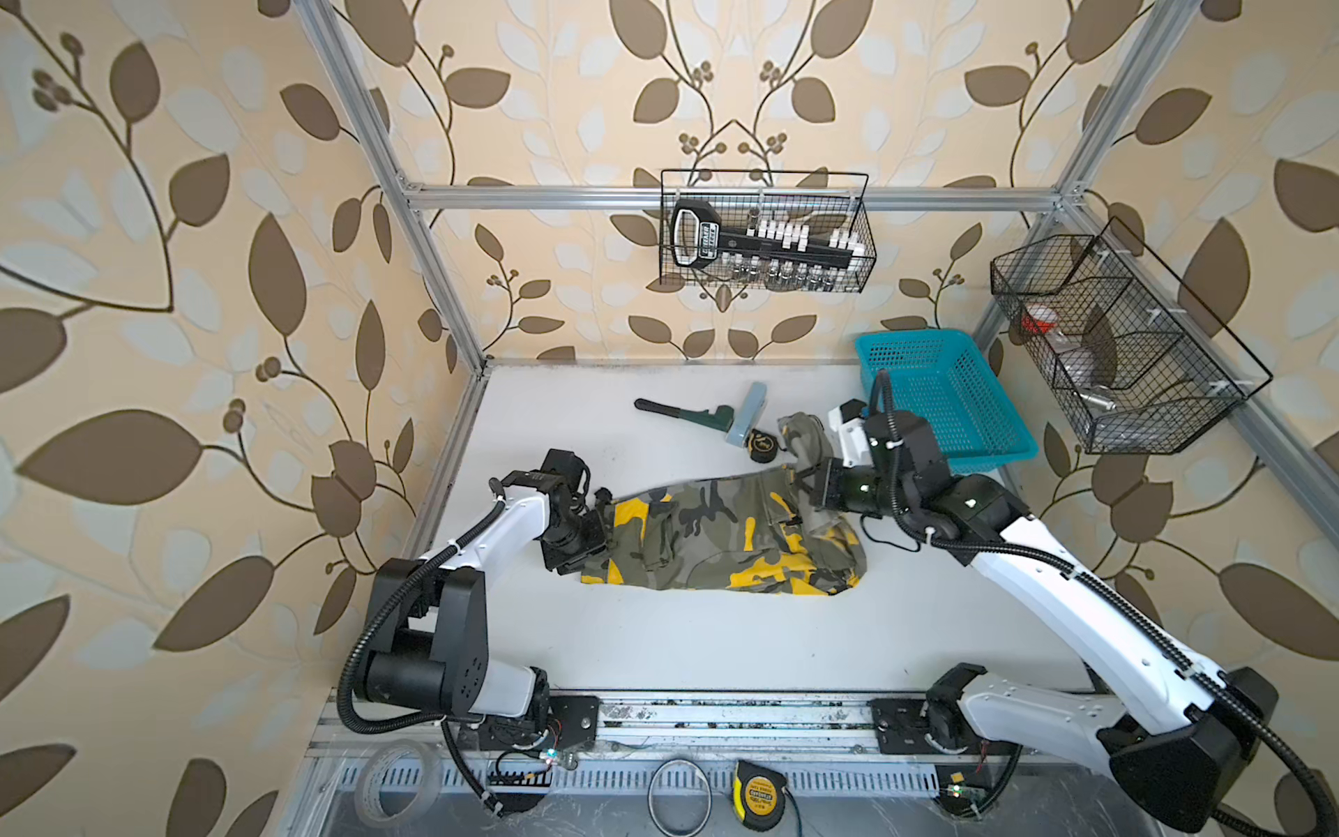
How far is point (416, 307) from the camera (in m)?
1.059
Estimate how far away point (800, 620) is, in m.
0.870
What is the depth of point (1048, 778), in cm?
71.6
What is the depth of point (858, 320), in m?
1.175
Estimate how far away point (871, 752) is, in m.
0.745
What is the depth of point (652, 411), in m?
1.129
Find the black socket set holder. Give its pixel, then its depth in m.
(698, 238), 0.866 m
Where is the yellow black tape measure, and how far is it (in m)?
(757, 795), 0.677 m
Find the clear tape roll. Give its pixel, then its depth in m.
(397, 784), 0.714 m
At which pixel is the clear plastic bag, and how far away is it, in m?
(1077, 366), 0.815 m
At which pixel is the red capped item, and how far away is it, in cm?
(1040, 319), 82.2 cm
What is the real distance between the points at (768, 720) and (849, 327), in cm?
82.4
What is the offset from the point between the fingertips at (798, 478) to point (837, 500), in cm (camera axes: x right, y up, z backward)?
2.9, -1.5, 9.8
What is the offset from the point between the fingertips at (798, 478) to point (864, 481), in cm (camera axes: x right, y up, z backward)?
5.3, 1.2, 12.7
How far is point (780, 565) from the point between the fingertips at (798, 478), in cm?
20.7
